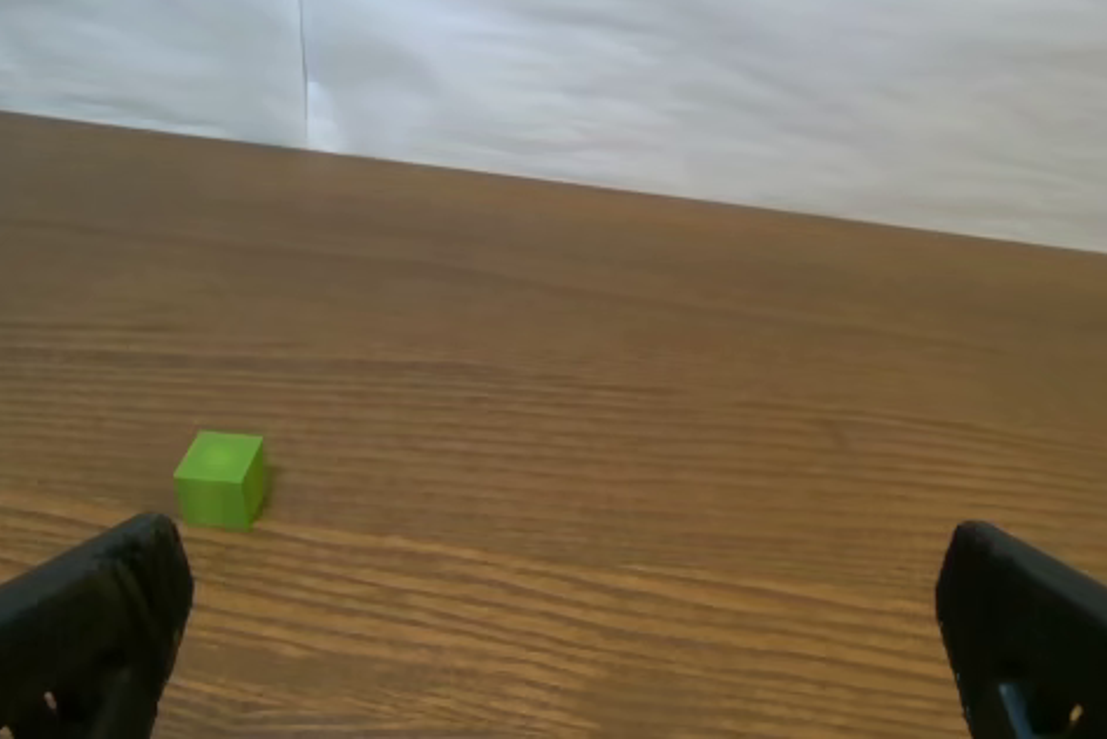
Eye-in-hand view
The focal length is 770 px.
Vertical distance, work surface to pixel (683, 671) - 0 cm.
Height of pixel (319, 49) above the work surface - 8 cm.
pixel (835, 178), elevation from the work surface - 3 cm.
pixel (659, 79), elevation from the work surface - 9 cm.
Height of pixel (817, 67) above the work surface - 12 cm.
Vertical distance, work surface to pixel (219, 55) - 7 cm.
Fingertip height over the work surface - 17 cm.
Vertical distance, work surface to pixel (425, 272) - 0 cm.
